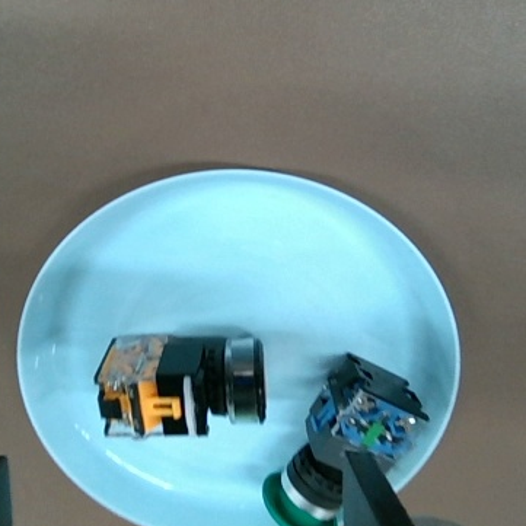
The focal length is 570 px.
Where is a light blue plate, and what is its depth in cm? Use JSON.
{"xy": [271, 255], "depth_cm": 23.5}
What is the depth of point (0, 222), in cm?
23.7
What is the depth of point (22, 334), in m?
0.23
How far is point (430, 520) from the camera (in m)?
0.26
